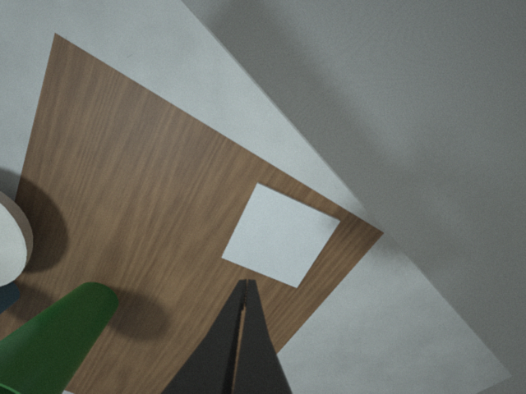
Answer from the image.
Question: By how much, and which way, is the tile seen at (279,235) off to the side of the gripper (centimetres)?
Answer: 2.3 cm to the right

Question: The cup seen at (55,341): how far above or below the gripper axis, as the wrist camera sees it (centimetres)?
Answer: 10.7 cm down

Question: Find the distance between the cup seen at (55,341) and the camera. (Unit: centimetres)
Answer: 19.1 cm

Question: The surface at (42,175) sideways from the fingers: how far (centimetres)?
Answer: 22.3 cm to the left

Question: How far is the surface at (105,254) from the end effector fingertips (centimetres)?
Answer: 22.8 cm

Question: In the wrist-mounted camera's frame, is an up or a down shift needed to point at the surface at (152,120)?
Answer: Up

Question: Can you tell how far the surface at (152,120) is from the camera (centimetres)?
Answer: 20.1 cm

